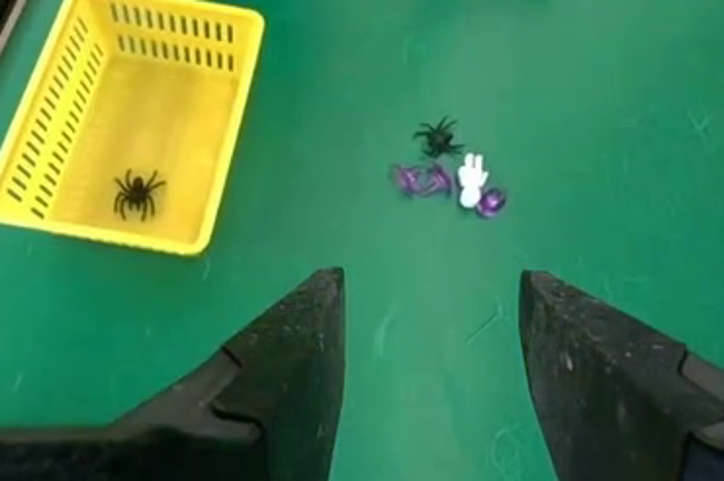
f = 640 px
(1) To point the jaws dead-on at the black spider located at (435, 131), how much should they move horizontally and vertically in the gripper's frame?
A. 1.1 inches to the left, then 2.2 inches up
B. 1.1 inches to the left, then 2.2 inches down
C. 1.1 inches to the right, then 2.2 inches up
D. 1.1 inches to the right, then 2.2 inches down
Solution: D
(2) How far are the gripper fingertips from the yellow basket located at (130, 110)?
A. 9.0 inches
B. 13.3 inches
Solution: B
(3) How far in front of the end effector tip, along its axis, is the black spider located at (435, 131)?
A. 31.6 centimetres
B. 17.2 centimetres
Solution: A
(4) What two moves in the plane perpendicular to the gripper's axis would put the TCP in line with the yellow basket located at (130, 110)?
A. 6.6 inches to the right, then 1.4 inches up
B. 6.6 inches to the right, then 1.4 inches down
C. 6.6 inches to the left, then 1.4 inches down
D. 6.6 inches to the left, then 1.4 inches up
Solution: C
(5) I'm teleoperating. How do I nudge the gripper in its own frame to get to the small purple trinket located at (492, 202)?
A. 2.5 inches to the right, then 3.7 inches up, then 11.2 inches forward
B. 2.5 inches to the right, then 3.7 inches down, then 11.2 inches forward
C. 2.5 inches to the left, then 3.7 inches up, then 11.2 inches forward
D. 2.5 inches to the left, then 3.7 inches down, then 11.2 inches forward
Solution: B
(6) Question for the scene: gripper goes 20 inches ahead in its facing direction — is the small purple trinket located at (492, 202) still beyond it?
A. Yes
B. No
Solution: B
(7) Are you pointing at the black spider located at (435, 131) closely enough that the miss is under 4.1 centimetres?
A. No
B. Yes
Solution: A
